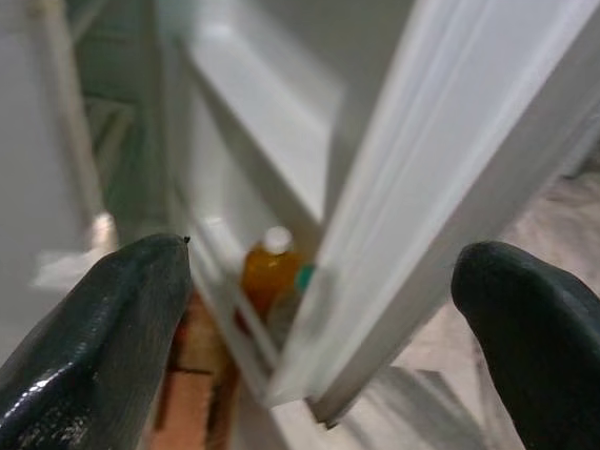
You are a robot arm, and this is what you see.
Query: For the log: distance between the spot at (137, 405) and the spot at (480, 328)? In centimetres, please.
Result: 7.1 centimetres or so.
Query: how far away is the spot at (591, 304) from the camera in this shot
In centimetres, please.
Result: It's about 6.9 centimetres away.
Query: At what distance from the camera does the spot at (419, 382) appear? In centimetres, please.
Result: Around 90.2 centimetres.
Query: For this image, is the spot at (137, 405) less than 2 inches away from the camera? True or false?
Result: false
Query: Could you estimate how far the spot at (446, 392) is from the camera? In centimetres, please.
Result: It's about 90.1 centimetres away.
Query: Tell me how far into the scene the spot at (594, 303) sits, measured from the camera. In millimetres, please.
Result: Somewhere near 69 millimetres.
